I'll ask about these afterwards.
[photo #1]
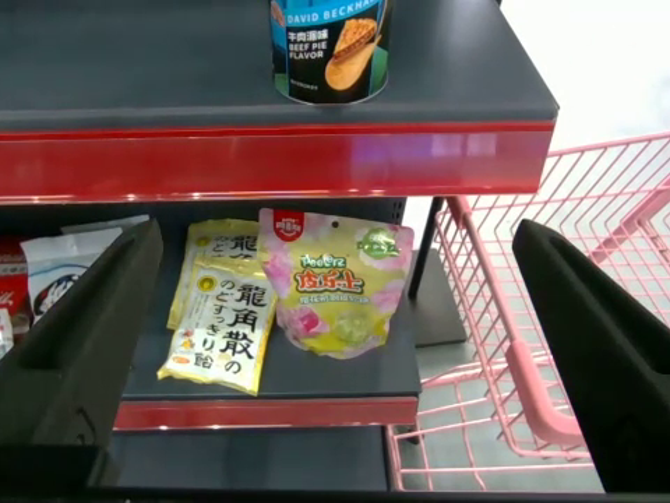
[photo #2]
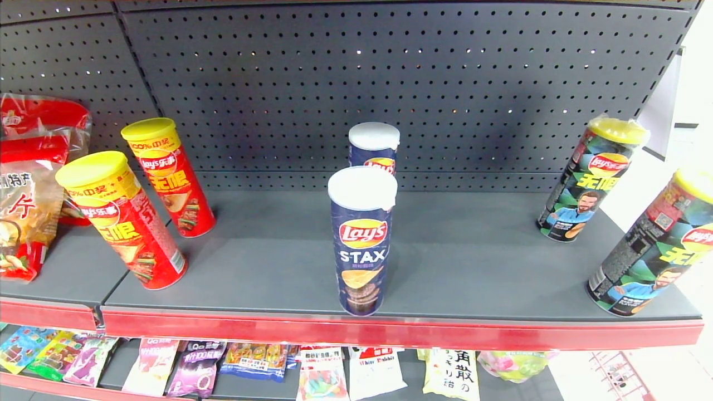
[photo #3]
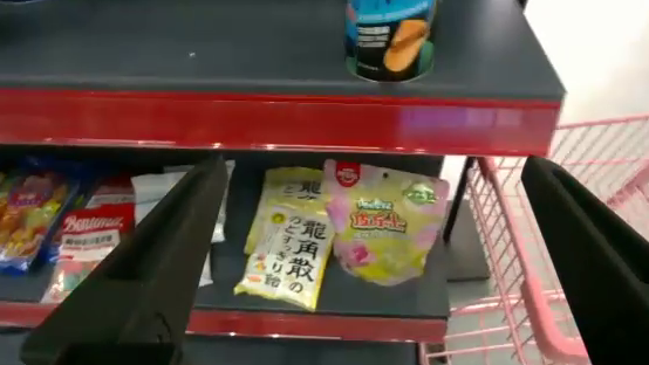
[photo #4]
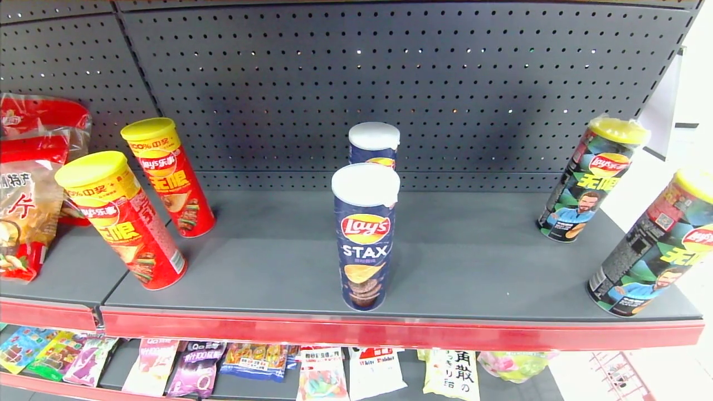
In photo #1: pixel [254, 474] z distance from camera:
0.901 m
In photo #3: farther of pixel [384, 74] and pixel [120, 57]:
pixel [120, 57]
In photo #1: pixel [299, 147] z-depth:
0.263 m
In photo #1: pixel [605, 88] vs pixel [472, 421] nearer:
pixel [472, 421]
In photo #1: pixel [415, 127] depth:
0.259 m
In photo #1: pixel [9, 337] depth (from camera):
0.577 m
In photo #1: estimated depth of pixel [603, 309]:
0.098 m
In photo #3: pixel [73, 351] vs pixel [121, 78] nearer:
pixel [73, 351]
